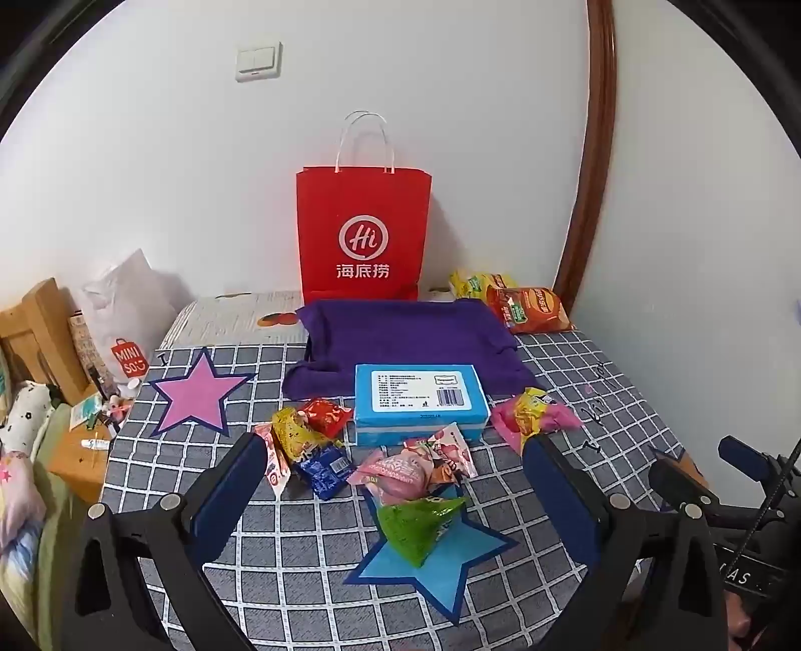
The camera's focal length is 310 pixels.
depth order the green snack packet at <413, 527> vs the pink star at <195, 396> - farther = pink star
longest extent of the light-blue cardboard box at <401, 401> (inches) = 6.1
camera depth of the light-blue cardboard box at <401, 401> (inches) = 13.6
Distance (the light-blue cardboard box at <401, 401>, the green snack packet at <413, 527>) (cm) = 14.4
